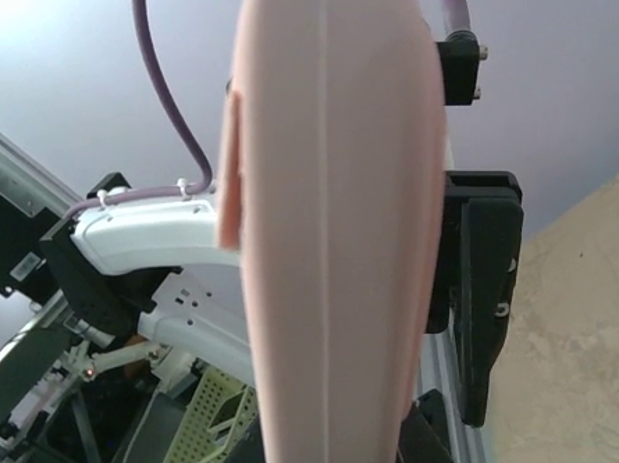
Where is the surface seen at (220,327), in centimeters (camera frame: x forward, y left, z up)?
(51.0, 8.2, -8.9)

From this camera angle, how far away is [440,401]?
615 mm

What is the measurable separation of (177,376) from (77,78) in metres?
0.93

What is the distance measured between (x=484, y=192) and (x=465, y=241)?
0.03m

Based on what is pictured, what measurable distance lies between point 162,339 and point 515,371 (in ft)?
1.19

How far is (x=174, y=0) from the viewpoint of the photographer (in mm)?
672

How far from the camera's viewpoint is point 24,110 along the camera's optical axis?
78.2 centimetres

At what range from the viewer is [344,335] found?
0.159ft

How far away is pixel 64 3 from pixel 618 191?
723mm

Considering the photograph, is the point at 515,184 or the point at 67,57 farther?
the point at 67,57

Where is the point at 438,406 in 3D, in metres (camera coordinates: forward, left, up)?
(0.610, -0.147, -0.199)

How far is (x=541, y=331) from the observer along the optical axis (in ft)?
1.89

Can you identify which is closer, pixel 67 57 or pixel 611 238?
pixel 611 238

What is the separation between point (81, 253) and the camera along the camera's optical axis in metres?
0.46

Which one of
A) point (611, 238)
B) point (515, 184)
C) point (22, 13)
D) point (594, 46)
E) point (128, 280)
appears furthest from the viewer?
point (22, 13)

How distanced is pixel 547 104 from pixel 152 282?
522mm

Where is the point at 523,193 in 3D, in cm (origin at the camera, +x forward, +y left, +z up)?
(74.0, -29.7, 5.2)

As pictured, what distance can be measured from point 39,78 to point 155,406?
697 mm

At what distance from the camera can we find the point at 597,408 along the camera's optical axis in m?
0.46

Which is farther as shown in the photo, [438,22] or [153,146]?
[153,146]

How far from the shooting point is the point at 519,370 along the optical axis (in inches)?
22.24

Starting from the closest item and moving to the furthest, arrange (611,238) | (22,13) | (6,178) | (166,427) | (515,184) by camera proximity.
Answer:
1. (515,184)
2. (611,238)
3. (22,13)
4. (6,178)
5. (166,427)

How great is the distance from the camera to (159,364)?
150.2cm
